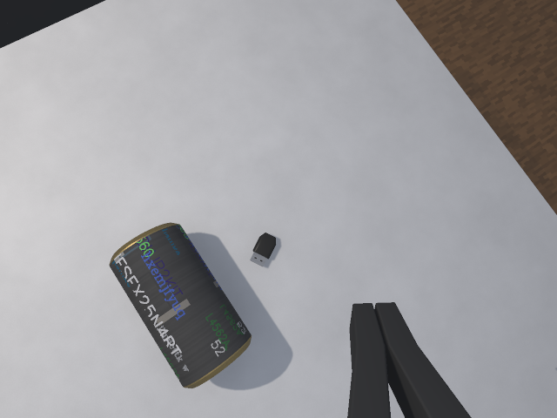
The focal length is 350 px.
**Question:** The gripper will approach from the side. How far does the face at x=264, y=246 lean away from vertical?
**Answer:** 90 deg

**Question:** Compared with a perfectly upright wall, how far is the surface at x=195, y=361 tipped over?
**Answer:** 75 deg

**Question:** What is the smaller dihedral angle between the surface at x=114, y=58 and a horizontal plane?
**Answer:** 0 deg

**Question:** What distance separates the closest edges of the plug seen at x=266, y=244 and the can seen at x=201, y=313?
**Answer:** 1.5 in

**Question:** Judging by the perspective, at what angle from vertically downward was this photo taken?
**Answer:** 12 deg

